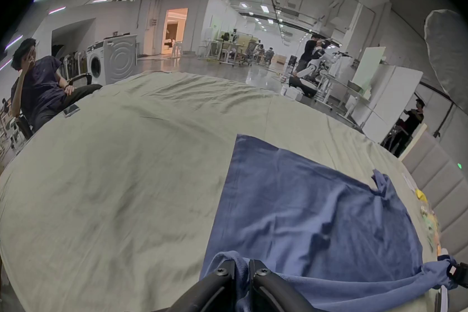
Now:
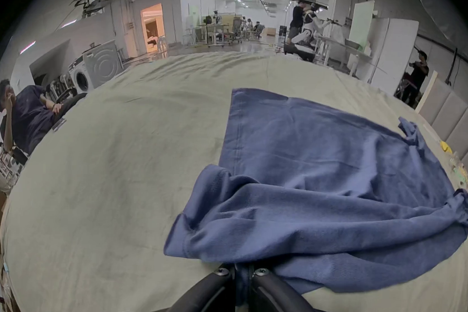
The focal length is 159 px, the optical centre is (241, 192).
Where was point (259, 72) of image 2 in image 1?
[260, 115]
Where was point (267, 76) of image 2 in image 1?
[266, 121]
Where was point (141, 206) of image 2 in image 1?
[161, 217]
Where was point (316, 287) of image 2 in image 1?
hidden
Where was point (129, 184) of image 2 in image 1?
[151, 198]
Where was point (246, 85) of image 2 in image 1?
[248, 130]
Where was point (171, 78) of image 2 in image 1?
[186, 104]
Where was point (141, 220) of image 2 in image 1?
[161, 227]
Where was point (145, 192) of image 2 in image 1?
[165, 208]
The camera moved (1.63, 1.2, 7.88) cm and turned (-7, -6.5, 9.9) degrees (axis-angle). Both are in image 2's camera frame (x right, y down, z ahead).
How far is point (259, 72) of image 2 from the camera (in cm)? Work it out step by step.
Same point in image 1: (260, 115)
Lens distortion: too large to triangulate
Depth ≈ 35.1 cm
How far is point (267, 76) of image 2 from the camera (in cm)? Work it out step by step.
Same point in image 1: (266, 121)
Lens distortion: too large to triangulate
Depth ≈ 33.2 cm
